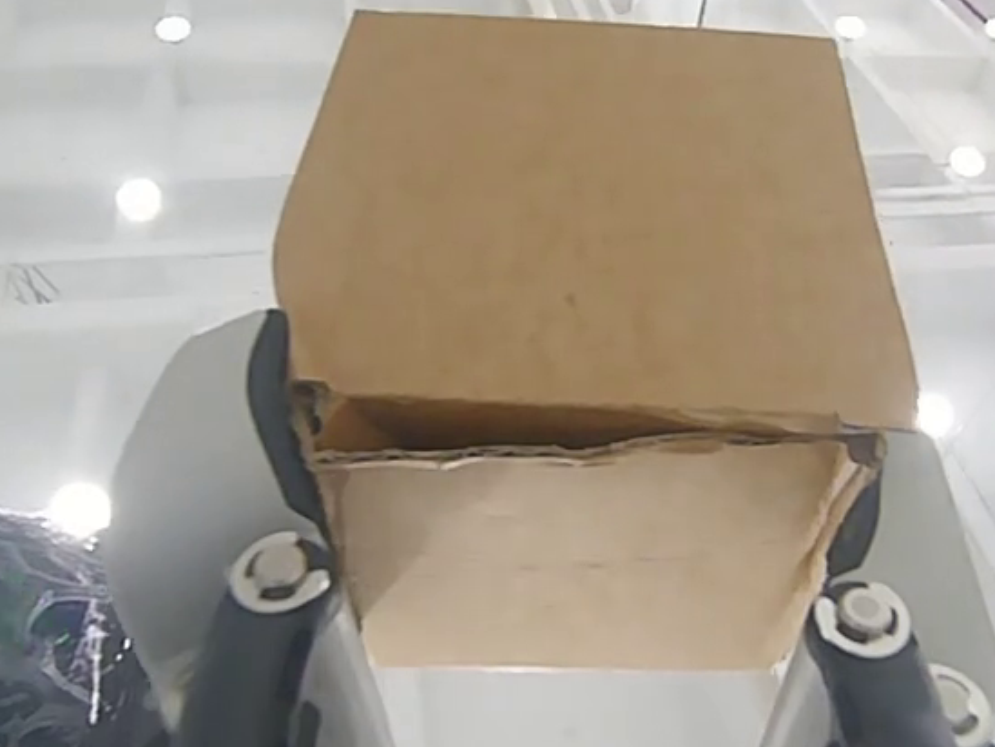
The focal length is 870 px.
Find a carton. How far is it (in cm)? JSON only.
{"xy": [604, 368], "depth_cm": 9.8}
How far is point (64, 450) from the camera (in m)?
6.25
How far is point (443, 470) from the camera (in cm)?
10.3
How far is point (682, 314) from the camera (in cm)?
10.3
